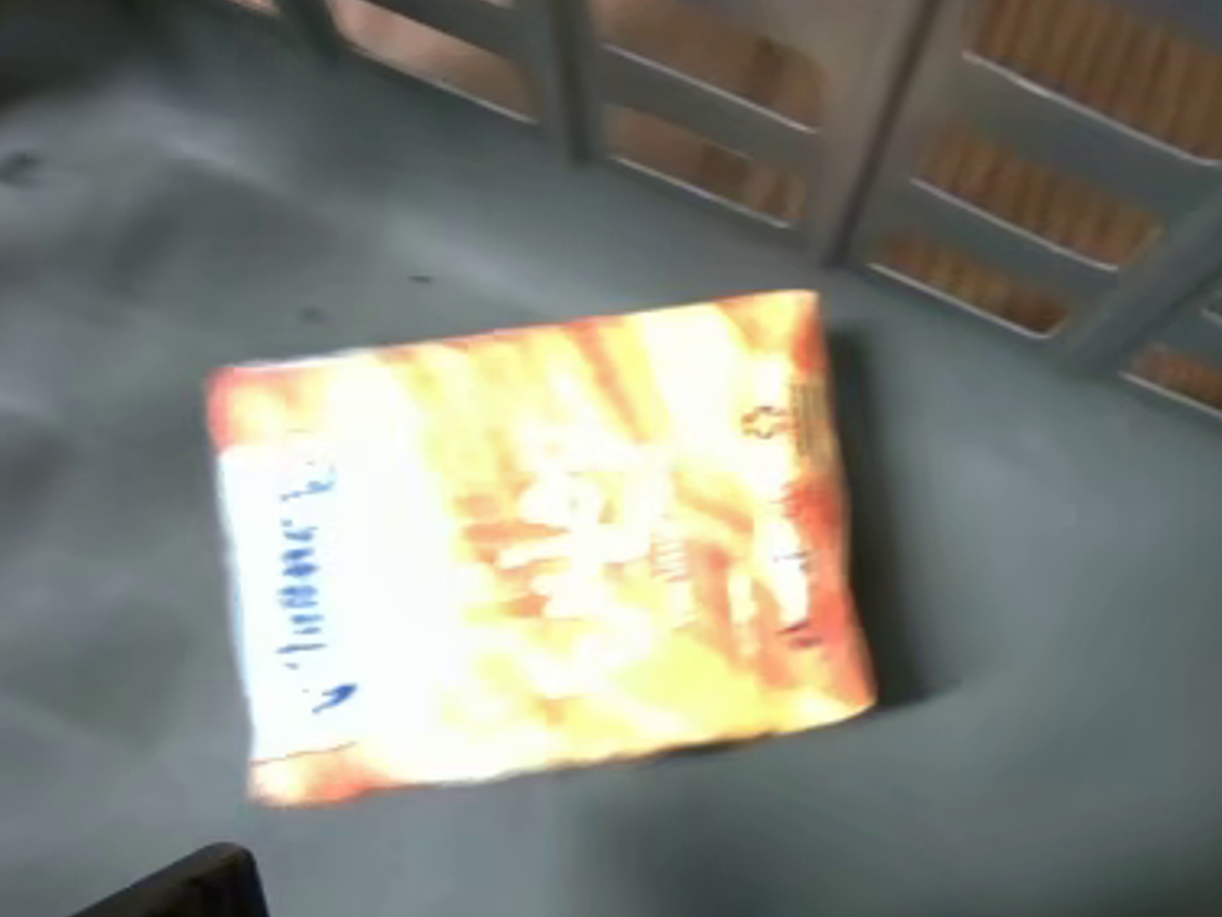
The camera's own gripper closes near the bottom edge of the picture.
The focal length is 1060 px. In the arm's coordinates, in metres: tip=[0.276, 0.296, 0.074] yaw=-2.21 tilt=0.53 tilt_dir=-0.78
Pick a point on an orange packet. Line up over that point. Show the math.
Orange packet: pixel (534, 505)
Where the gripper would land: (719, 804)
Error right in the image ~ -0.023 m
Error up in the image ~ 0.039 m
Image right, in the arm's axes = (cos(yaw), sin(yaw)) = (cos(-2.21), sin(-2.21)) = (-0.597, -0.803)
Image up, in the arm's axes = (-sin(yaw), cos(yaw)) = (0.803, -0.597)
Move = error right * image right + error up * image up = -0.023 * (-0.597, -0.803) + 0.039 * (0.803, -0.597) = (0.045, -0.005) m
Goal = tip + move = (0.276, 0.296) + (0.045, -0.005) = (0.321, 0.291) m
Distance to move = sqrt(0.045**2 + (-0.005)**2) = 0.045 m
Lined up before moving (within 0.02 m)? 0.045 >= 0.02, so no
